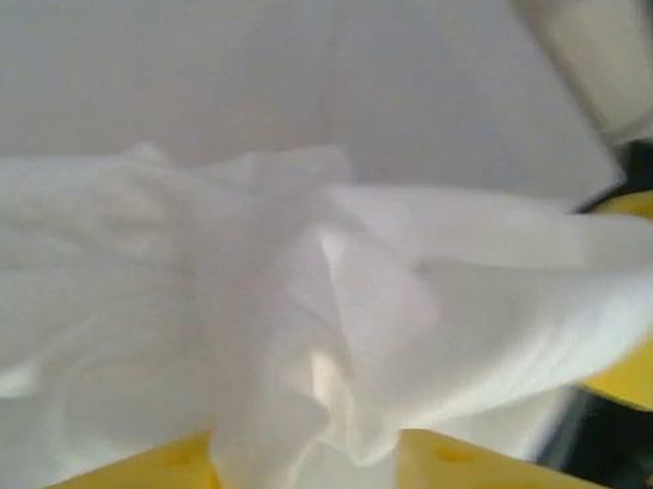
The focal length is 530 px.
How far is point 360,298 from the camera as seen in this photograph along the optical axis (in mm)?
114

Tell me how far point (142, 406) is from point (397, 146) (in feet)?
0.79

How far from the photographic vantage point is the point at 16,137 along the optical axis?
23.3 cm

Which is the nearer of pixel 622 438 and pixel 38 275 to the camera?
pixel 38 275

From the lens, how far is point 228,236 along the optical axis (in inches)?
9.46

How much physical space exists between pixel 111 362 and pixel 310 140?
0.18m

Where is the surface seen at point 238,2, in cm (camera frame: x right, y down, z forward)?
(-5.5, -15.1, 33.0)

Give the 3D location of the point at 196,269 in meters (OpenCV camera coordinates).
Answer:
(-0.062, 0.012, 0.248)

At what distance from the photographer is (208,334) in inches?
9.85

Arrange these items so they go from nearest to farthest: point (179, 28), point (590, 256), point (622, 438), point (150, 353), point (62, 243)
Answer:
point (590, 256)
point (62, 243)
point (150, 353)
point (179, 28)
point (622, 438)

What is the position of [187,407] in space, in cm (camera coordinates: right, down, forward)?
(-6.4, 7.5, 23.8)

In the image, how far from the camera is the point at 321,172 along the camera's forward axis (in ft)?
1.02

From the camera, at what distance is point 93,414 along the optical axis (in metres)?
0.22

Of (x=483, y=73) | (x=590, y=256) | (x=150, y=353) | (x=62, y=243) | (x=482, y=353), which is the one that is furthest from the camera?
(x=483, y=73)

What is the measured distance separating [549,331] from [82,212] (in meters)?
0.18

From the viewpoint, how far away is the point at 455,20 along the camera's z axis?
1.517 feet

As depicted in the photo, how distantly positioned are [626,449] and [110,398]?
1.202ft

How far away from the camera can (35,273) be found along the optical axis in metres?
0.21

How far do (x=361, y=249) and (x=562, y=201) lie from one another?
41.3 centimetres

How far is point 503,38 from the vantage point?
1.643 ft

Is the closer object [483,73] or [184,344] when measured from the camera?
[184,344]

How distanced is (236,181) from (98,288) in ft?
0.29

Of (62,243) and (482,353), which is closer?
(482,353)
